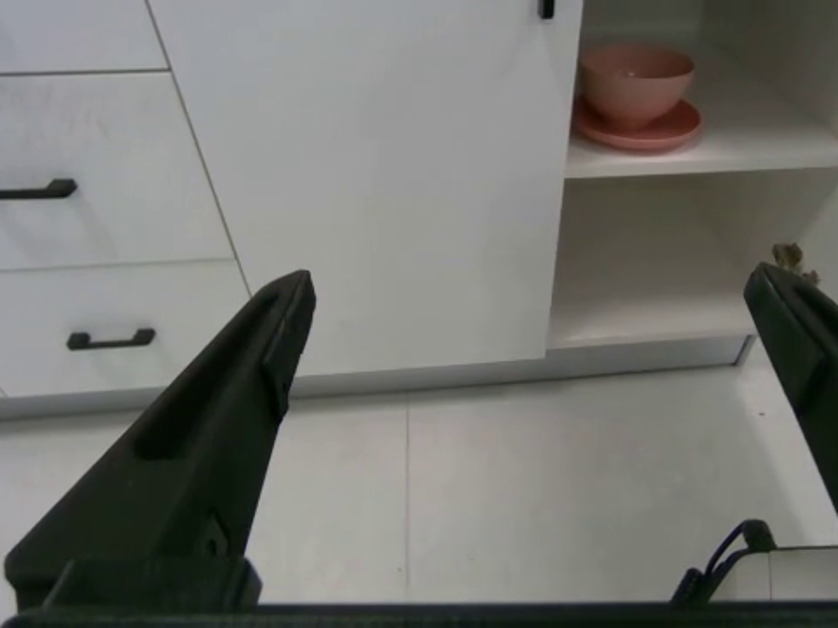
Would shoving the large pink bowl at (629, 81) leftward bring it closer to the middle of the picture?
yes

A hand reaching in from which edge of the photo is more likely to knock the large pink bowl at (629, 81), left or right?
right

